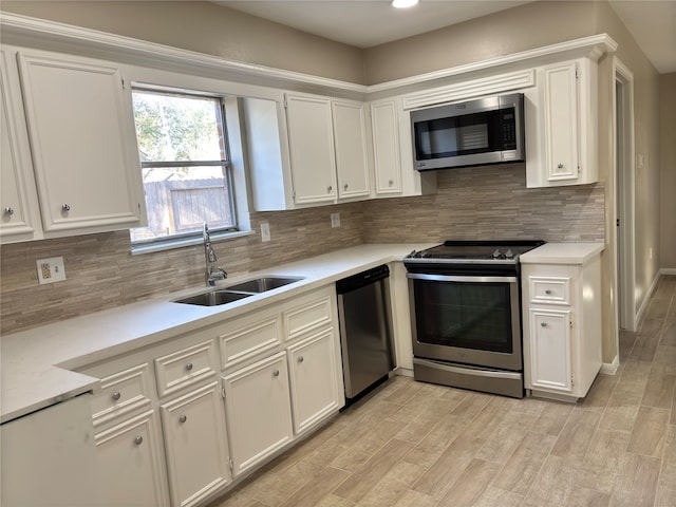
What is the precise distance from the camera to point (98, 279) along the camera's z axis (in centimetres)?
255

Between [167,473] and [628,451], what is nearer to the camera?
[167,473]

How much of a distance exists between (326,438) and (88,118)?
2090 mm

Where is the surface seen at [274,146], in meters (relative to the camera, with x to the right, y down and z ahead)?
(-0.41, -0.69, 3.30)

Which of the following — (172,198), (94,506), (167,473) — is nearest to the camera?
(94,506)

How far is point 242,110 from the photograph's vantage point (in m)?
3.38

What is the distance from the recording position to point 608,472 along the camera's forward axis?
2.41 metres

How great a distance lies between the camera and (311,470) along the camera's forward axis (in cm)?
265

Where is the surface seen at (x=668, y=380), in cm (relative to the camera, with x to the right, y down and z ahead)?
(217, 84, 335)

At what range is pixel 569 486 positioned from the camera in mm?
2340

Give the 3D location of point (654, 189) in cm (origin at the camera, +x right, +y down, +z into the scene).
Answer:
(357, -72, 575)

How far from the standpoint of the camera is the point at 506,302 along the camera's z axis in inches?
127

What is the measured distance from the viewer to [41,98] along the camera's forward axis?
208 centimetres

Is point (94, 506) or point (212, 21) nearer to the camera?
point (94, 506)

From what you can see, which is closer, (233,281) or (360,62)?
(233,281)

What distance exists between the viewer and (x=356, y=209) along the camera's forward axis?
4.48 meters

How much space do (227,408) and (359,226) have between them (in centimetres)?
241

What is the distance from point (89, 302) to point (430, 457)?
1.91m

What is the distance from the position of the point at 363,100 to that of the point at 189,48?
5.15 ft

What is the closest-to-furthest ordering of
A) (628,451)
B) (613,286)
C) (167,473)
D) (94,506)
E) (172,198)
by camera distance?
(94,506)
(167,473)
(628,451)
(172,198)
(613,286)

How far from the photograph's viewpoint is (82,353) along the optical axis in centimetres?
187

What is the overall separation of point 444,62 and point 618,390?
2552mm

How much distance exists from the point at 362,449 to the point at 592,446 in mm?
1199
